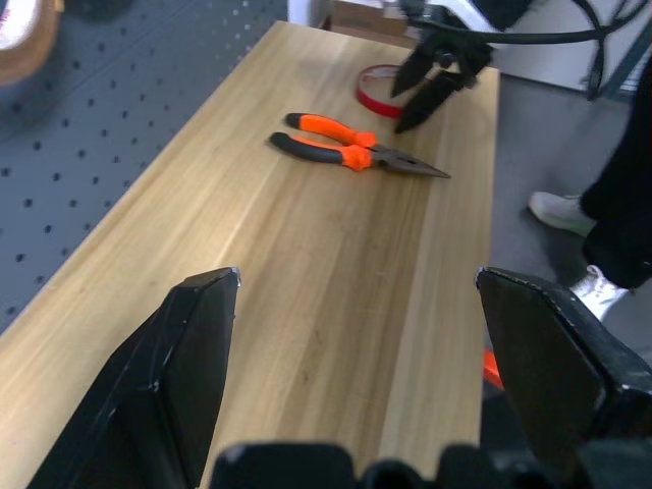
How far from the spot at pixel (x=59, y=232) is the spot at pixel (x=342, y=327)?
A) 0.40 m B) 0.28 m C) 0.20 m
C
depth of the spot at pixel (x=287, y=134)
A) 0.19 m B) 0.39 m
B
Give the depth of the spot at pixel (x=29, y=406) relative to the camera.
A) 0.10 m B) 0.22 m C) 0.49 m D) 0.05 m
B
